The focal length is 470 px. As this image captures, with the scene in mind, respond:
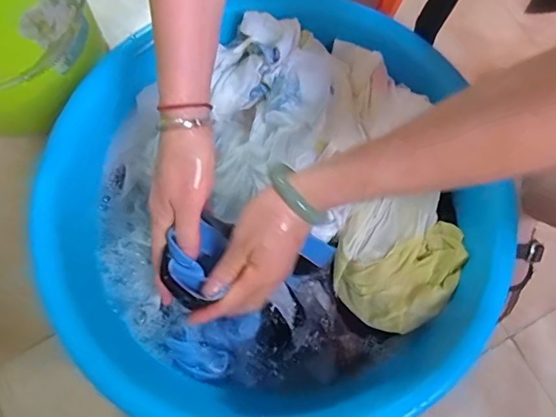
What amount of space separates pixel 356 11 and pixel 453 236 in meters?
0.294

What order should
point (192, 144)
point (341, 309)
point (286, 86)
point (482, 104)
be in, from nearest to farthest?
1. point (482, 104)
2. point (192, 144)
3. point (286, 86)
4. point (341, 309)

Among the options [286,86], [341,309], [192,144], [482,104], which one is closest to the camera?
[482,104]

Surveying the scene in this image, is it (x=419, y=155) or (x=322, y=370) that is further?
(x=322, y=370)

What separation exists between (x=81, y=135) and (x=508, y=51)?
66.5 cm

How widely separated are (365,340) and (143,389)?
250 mm

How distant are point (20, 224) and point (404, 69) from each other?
60.9cm

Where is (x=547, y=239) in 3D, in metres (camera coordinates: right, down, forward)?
(0.369, 0.043, 0.632)

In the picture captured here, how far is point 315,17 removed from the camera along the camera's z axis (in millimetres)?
571

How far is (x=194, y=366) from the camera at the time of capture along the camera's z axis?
1.719 feet

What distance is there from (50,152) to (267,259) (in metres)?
0.275

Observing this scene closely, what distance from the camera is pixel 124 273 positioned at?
55.0 centimetres

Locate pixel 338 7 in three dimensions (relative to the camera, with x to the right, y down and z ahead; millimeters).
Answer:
(74, -246, 570)

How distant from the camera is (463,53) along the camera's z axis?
2.556 feet

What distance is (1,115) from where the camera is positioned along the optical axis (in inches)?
24.06

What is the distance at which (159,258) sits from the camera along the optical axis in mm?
400

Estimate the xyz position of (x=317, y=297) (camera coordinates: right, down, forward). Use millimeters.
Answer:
(48, 109, 568)

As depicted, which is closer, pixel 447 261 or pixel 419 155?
pixel 419 155

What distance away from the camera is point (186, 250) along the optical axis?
39.3 centimetres

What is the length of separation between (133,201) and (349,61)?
0.307 m

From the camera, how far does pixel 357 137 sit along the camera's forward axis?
1.726 feet

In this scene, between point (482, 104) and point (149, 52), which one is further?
point (149, 52)

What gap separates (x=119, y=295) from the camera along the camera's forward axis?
53.6cm
